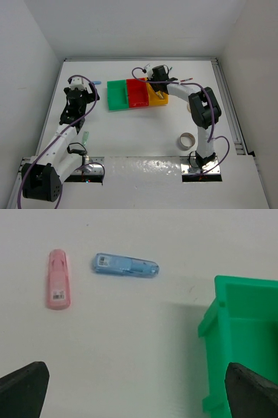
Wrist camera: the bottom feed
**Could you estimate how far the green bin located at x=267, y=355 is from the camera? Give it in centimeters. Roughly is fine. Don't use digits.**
Thirty-seven centimetres

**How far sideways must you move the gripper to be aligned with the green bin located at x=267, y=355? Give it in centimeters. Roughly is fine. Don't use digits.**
Fifteen centimetres to the right

